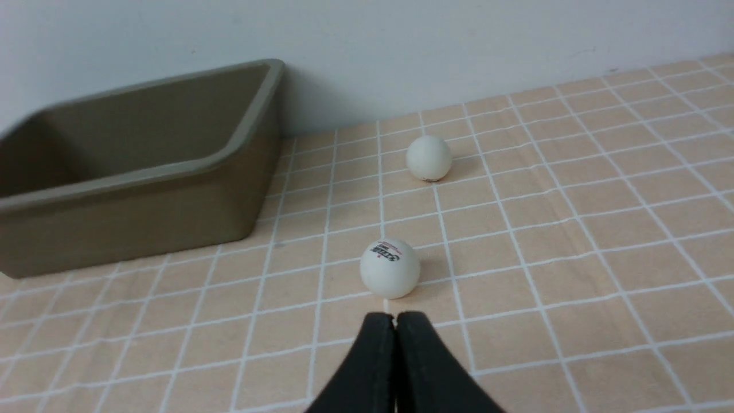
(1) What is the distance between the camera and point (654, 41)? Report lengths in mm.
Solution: 533 millimetres
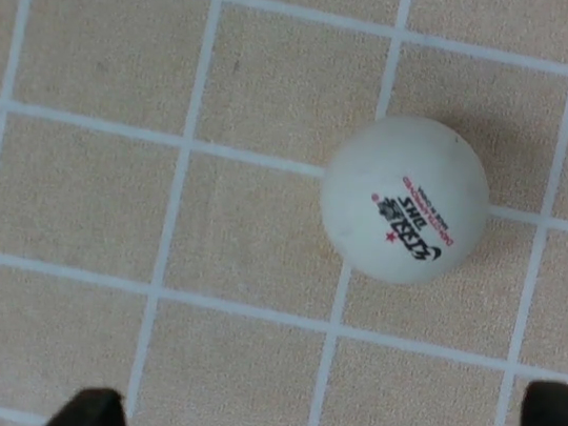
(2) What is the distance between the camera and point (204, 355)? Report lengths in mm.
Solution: 251 millimetres
